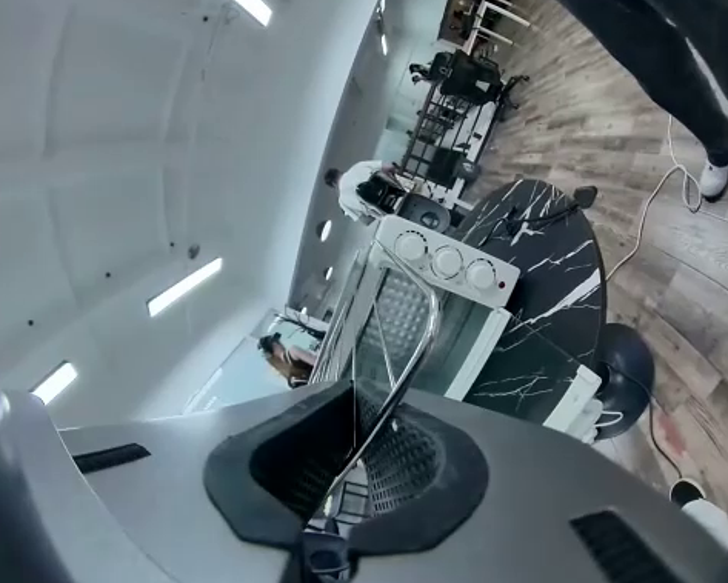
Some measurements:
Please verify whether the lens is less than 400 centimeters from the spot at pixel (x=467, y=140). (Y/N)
Y
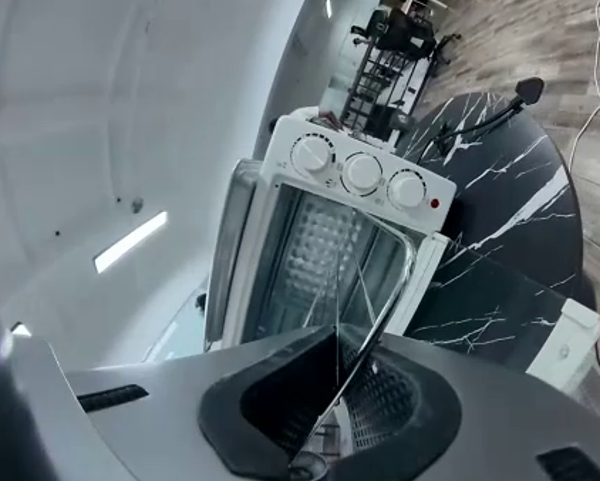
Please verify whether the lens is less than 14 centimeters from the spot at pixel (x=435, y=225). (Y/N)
N
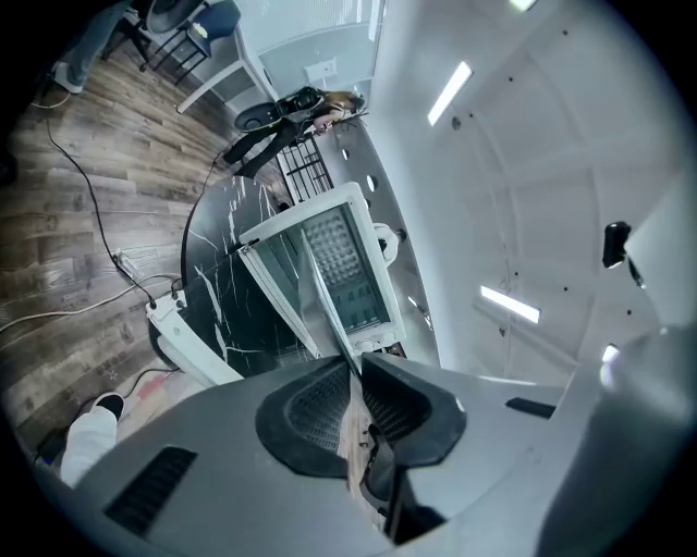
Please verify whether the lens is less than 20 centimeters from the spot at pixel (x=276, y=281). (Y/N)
N
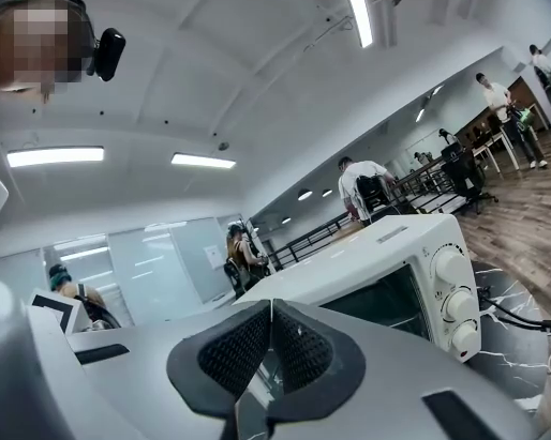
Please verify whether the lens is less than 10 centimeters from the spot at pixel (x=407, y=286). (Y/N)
N
